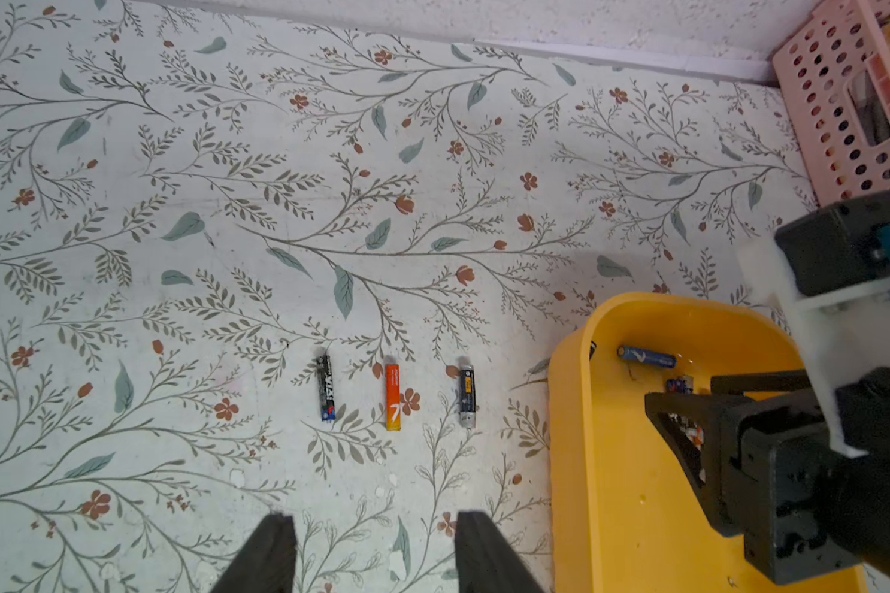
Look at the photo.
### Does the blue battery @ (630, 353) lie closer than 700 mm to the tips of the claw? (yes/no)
Yes.

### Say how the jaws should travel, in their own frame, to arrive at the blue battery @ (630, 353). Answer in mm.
Right: 186 mm; down: 80 mm; forward: 194 mm.

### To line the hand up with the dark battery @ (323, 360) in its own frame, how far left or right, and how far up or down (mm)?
Left: 43 mm; down: 69 mm.

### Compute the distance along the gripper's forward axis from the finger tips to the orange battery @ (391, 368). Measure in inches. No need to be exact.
7 in.

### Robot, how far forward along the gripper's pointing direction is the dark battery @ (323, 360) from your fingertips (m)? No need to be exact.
0.17 m.

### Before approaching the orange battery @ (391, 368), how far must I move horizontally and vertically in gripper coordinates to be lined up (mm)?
Right: 3 mm; down: 77 mm.

